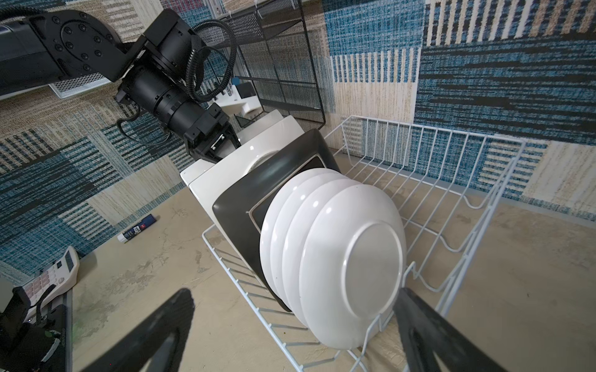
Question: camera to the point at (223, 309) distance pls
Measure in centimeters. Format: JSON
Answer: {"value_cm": 38.0}

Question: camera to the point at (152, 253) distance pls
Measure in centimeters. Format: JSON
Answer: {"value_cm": 53.2}

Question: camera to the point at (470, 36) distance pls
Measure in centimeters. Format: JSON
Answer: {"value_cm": 33.8}

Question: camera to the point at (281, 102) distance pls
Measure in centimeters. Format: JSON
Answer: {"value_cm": 72.4}

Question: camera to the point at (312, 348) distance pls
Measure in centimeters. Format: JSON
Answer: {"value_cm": 30.5}

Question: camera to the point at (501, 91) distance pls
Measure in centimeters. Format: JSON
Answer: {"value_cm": 34.9}

